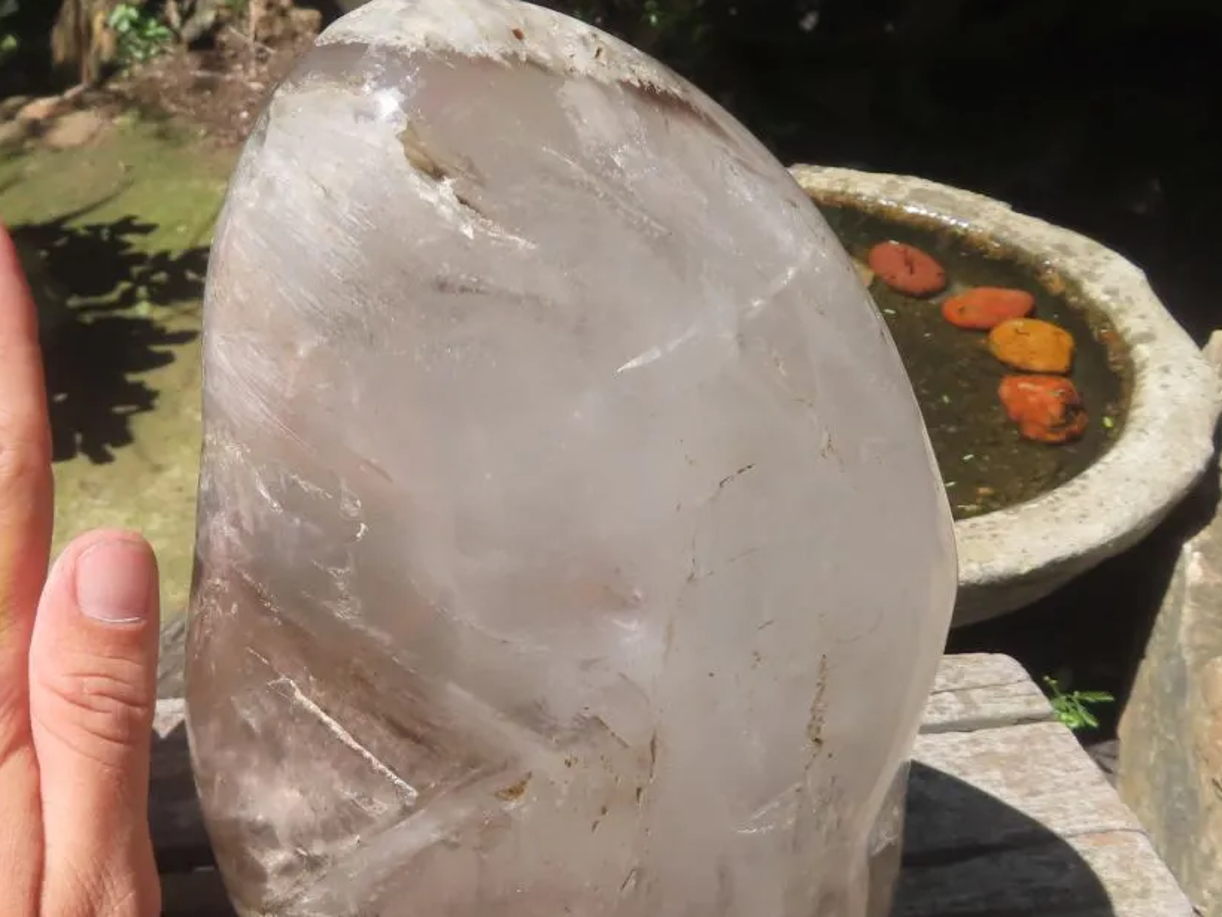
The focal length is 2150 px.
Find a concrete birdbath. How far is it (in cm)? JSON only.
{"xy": [966, 383], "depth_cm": 110.1}
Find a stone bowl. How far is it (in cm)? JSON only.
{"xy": [1143, 370], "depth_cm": 102.3}
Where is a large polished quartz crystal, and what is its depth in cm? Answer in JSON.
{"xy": [555, 580], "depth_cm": 46.7}
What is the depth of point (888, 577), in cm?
48.4
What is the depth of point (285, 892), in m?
0.525
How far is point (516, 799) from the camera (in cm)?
48.3
